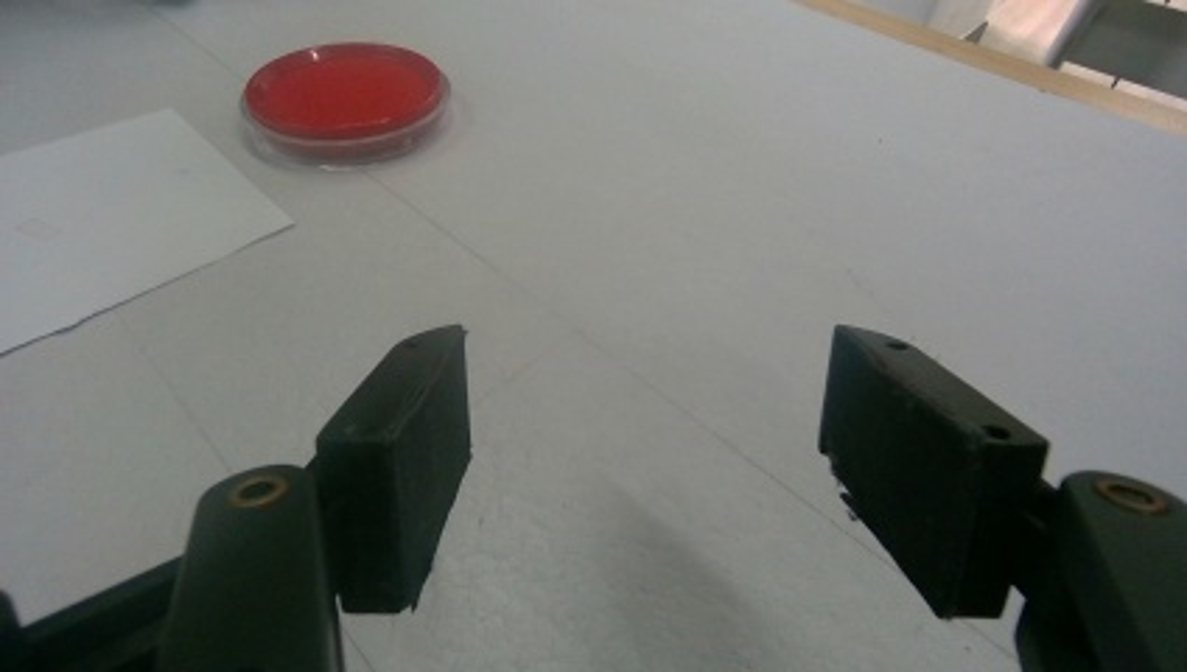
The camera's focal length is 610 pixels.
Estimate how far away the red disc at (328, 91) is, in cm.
23.3
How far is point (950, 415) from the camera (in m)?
0.070
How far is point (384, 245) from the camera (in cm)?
20.0
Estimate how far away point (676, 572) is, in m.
0.133
